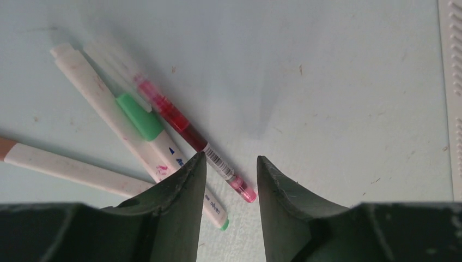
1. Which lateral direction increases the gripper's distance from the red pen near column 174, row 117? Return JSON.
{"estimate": "right"}
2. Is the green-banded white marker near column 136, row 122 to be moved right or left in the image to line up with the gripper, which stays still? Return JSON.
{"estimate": "right"}
